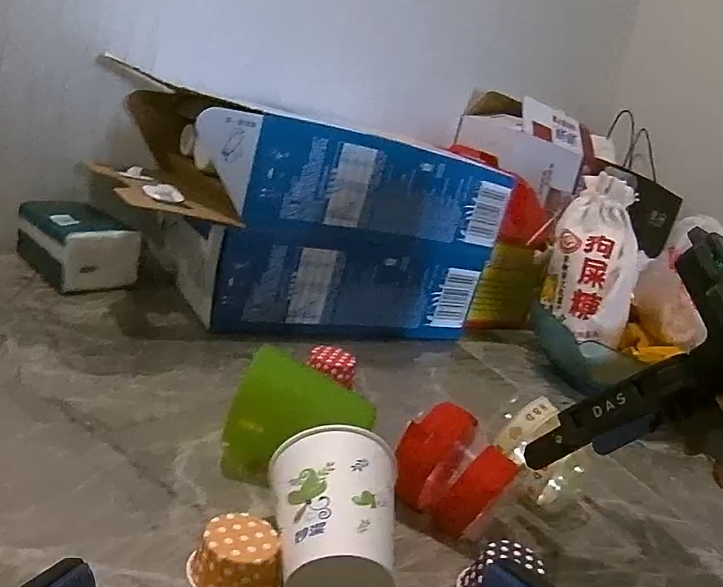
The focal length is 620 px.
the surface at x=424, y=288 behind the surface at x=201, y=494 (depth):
31.9 cm.
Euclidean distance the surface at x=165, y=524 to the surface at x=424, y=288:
41.0 cm.
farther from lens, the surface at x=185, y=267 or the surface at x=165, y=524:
The surface at x=185, y=267.
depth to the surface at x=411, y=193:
58.8 cm.
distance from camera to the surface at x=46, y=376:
40.1 cm.
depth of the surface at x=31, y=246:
58.8 cm.
